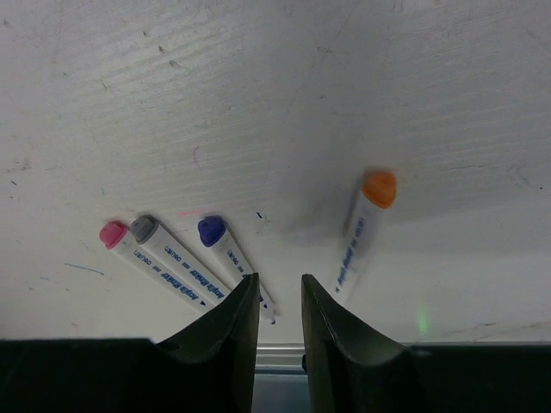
> Guess how far the spot at column 176, row 60 is from the lens. I need it in centimeters.
The depth is 10.1 cm.
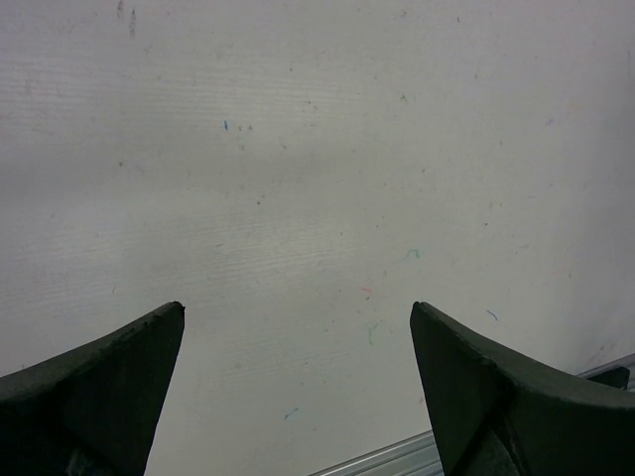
> Guess how far the spot at column 562, row 219 is from the lens. I need it in centimeters.
The depth is 47.0 cm.
